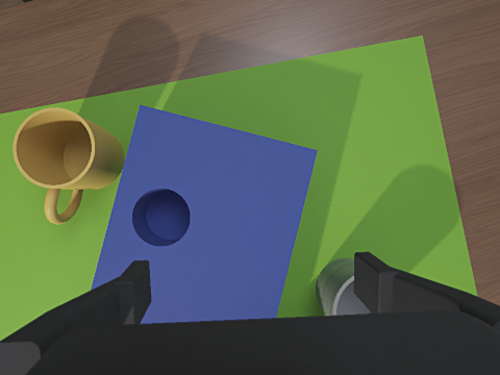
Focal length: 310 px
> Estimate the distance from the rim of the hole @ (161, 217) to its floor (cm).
4.6
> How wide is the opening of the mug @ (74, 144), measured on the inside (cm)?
6.6
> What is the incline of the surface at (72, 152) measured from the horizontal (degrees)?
0
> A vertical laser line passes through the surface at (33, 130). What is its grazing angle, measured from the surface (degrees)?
0
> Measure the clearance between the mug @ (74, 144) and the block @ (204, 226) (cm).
2.2
